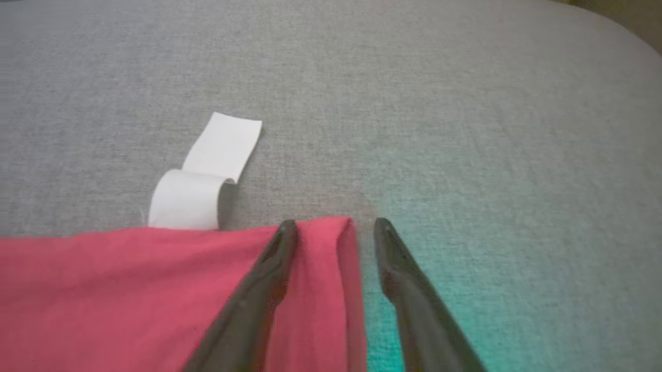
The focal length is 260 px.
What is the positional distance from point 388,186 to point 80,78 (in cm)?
17.5

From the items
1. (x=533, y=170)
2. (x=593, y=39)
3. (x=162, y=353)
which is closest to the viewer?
(x=162, y=353)

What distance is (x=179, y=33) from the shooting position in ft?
0.501

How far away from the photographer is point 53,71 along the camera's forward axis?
0.135m

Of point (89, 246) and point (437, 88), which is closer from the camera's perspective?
point (89, 246)

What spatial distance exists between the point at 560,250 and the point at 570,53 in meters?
0.159

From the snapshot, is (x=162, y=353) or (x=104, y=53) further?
(x=104, y=53)

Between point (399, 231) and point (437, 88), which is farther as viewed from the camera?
point (437, 88)

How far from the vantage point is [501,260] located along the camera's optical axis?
0.106 meters

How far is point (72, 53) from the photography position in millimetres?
142

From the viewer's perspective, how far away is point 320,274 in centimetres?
9.8

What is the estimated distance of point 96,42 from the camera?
14.8 centimetres

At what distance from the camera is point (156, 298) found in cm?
9.3

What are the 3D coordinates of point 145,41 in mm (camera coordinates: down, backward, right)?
(-100, -148, -112)

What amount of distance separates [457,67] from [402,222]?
0.111m

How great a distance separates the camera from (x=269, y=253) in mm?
90

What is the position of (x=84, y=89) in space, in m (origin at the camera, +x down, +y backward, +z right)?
(-0.062, -0.129, -0.131)

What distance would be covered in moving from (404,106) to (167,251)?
0.129m

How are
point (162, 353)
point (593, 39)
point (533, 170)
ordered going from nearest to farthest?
point (162, 353) < point (533, 170) < point (593, 39)

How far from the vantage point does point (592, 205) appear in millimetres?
120

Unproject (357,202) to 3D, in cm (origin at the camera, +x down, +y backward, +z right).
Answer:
(-0.2, -11.1, 1.2)

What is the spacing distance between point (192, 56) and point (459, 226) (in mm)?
168

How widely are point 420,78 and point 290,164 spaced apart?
0.305 feet
